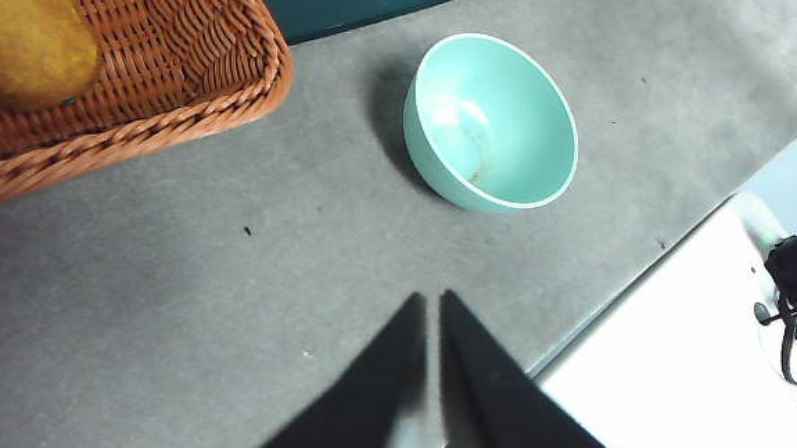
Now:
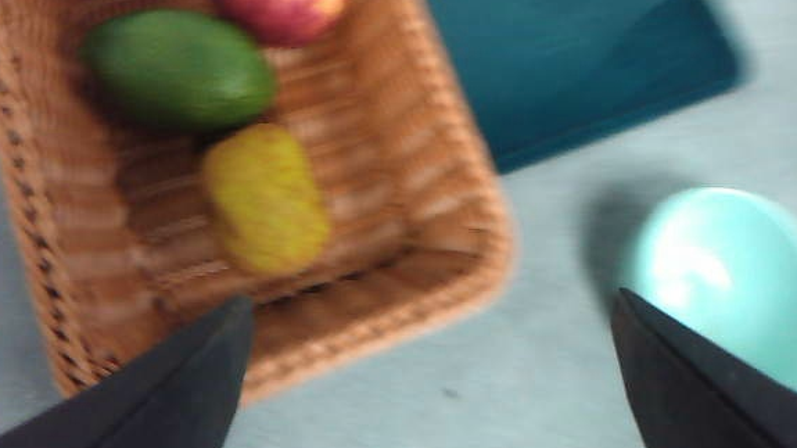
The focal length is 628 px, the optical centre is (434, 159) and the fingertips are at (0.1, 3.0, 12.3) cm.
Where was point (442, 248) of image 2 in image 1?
[223, 84]
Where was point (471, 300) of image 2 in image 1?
[252, 109]
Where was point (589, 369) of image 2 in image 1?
[379, 204]
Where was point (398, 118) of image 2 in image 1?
out of view
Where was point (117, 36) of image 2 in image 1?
out of view
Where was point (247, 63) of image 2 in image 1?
out of view
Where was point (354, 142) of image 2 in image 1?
[124, 3]
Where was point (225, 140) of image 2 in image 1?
out of view
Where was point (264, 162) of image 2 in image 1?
out of view
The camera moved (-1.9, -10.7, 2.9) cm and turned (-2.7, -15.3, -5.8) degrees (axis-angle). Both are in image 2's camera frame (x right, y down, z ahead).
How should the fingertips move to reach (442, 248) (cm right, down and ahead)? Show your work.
In image 1: (223, 84)
Lens distortion: small
Without the rotation = (223, 84) rotated by (2.7, 15.3, 5.8) degrees = (407, 46)
Shift in y = 46 − 248 = -202 px
Pixels from centre = 46 − 159 = -113 px
Depth = (focal length × move down − pixels from centre × move ahead) / shift = (628 × (-10.7) − (-113) × 2.9) / (-202) = (-6719.6 − (-327.7)) / (-202) = -6391.9 / (-202) = 31.6 cm
Right of the camera = (x − centre x) × depth / focal length = (442 − 434) × 31.6 / 628 = 0.4 cm
Down from the camera = (y − centre y) × depth / focal length = (248 − 159) × 31.6 / 628 = 4.5 cm
Offset = (right, down, depth) − fingertips = (0.4, 4.5, 31.6) − (0.1, 3.0, 12.3) = (0.3, 1.5, 19.3) cm
If I closed now, would that point be between the fingertips? no
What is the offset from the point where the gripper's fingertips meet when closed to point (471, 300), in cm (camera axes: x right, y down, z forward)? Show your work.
In image 1: (252, 109)
Lens distortion: small
Without the rotation = (252, 109) rotated by (2.7, 15.3, 5.8) degrees = (431, 72)
Shift in y = 72 − 300 = -228 px
Pixels from centre = 72 − 159 = -87 px
Depth = (focal length × move down − pixels from centre × move ahead) / shift = (628 × (-10.7) − (-87) × 2.9) / (-228) = (-6719.6 − (-252.3)) / (-228) = -6467.3 / (-228) = 28.4 cm
Right of the camera = (x − centre x) × depth / focal length = (471 − 434) × 28.4 / 628 = 1.7 cm
Down from the camera = (y − centre y) × depth / focal length = (300 − 159) × 28.4 / 628 = 6.4 cm
Offset = (right, down, depth) − fingertips = (1.7, 6.4, 28.4) − (0.1, 3.0, 12.3) = (1.6, 3.4, 16.1) cm
If I closed now, would that point be between the fingertips? no
